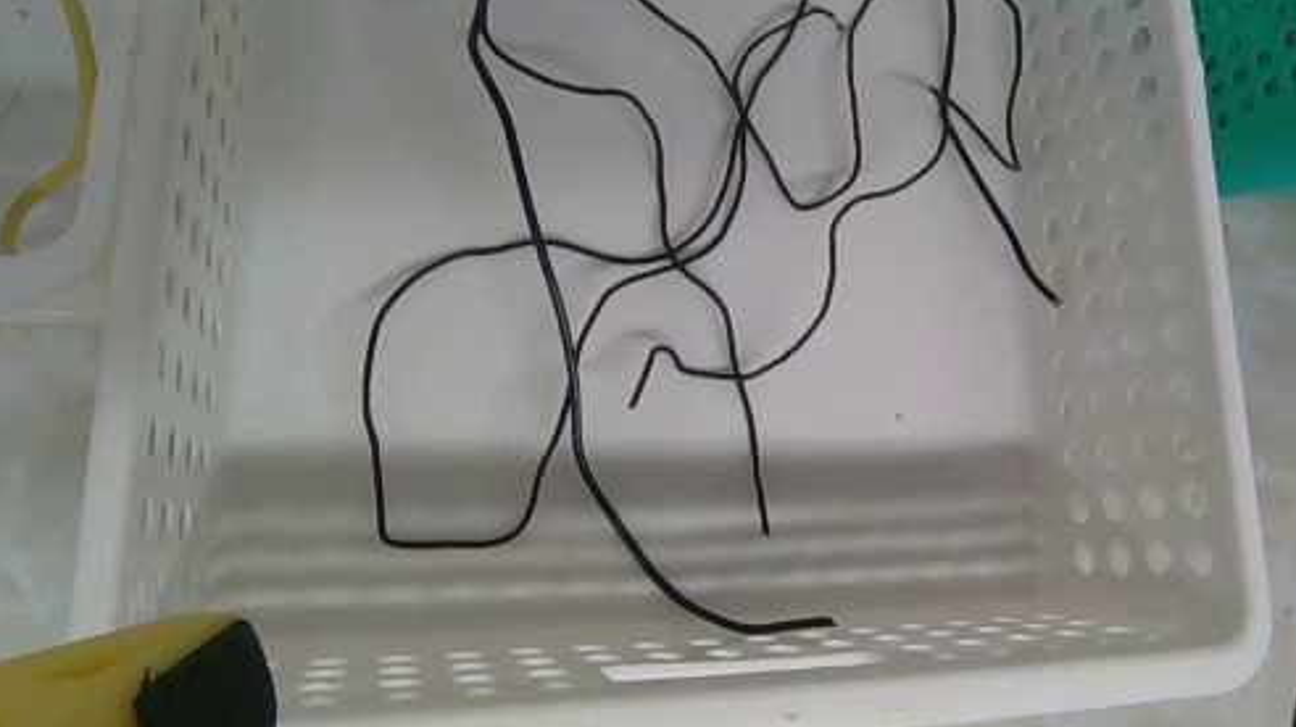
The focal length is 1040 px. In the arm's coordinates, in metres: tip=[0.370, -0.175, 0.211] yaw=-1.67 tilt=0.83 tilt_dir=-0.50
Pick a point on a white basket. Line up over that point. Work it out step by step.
White basket: pixel (1010, 483)
Going straight down, the gripper lands at: (491, 627)
Error right in the image: about 0.157 m
Error up in the image: about 0.043 m
Image right, in the arm's axes = (cos(yaw), sin(yaw)) = (cos(-1.67), sin(-1.67)) = (-0.099, -0.995)
Image up, in the arm's axes = (-sin(yaw), cos(yaw)) = (0.995, -0.099)
Move = error right * image right + error up * image up = 0.157 * (-0.099, -0.995) + 0.043 * (0.995, -0.099) = (0.027, -0.160) m
Target = tip + move = (0.370, -0.175) + (0.027, -0.160) = (0.397, -0.335) m
Length of the move = sqrt(0.027^2 + (-0.160)^2) = 0.162 m
Lined up before moving (within 0.02 m)? 0.162 >= 0.02, so no
